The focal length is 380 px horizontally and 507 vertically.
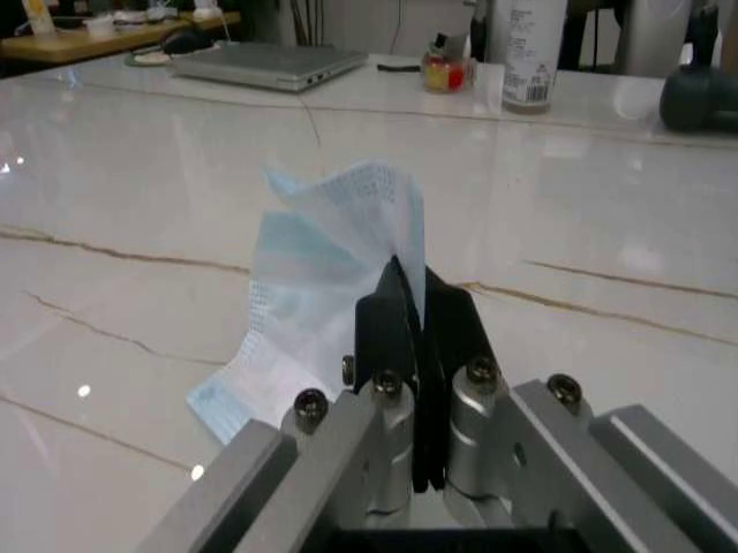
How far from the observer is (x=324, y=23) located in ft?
8.095

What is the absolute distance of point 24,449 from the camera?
0.150m

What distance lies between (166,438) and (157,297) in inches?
3.36

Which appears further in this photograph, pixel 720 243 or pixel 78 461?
pixel 720 243

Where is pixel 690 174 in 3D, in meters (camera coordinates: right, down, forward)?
(0.252, -0.060, 0.290)

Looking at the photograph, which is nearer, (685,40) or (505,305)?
(505,305)

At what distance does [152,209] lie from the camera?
0.293 meters

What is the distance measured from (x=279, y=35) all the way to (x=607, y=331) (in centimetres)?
300.8

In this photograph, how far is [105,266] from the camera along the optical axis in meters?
0.240

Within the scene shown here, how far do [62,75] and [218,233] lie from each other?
0.679 m

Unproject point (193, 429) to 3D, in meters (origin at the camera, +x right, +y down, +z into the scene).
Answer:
(-0.071, 0.047, 0.153)

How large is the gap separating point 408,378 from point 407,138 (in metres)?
0.306

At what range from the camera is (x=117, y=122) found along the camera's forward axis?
0.466 meters

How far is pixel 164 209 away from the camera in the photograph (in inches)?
11.51

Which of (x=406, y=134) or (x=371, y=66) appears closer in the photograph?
(x=406, y=134)

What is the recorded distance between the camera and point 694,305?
188 mm

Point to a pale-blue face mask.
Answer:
(329, 278)

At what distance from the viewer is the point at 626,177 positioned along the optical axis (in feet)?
0.954
